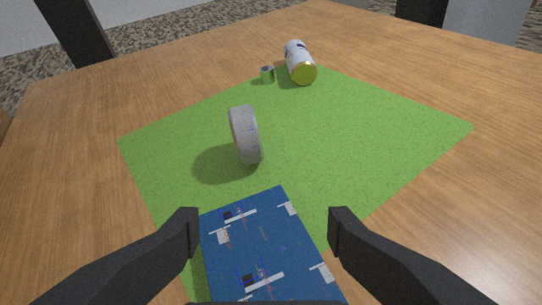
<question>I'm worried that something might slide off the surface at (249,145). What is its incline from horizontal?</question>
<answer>73°.</answer>
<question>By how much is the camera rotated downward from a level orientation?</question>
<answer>41°.</answer>
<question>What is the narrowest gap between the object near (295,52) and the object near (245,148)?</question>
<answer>16.8cm.</answer>
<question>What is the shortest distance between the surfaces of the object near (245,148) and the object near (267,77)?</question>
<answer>18.3cm.</answer>
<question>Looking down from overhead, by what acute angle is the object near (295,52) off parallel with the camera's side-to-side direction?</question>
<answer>85°.</answer>
